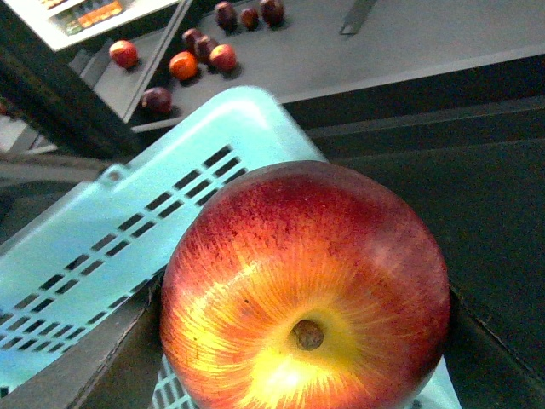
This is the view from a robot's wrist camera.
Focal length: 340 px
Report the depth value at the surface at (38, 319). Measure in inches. 12.5 inches
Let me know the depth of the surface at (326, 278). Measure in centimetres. 6.6 centimetres
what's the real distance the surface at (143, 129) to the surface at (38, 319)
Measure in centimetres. 67.6 centimetres
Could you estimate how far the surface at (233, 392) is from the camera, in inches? 2.8 inches
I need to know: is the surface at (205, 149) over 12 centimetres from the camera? yes
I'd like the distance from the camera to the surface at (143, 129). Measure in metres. 0.903 metres
